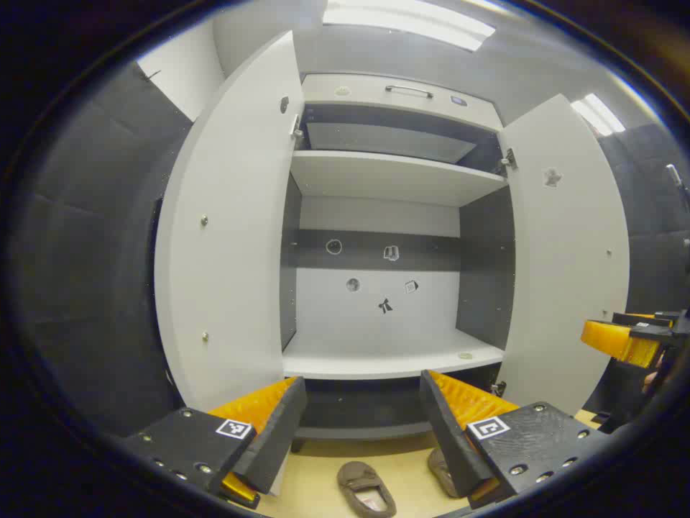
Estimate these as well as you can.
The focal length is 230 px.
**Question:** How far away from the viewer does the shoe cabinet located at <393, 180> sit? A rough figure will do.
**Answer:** Looks like 53 centimeters.

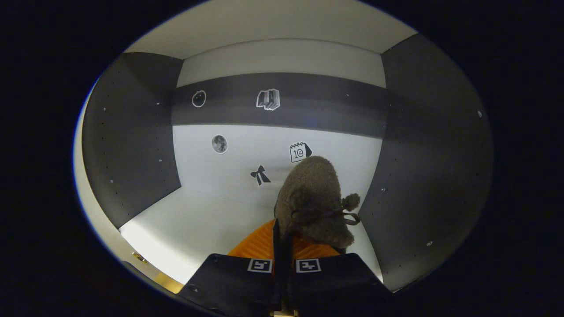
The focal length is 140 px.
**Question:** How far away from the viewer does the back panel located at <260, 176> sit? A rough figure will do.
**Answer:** Looks like 28 centimeters.

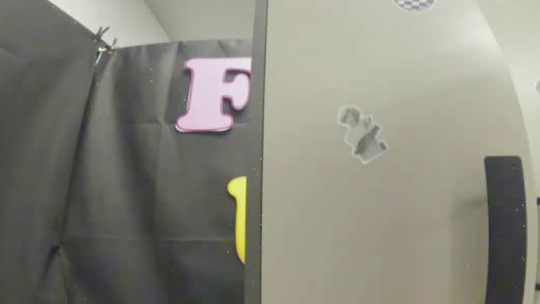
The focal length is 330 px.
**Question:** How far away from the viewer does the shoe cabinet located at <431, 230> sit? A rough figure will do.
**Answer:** Looks like 29 centimeters.

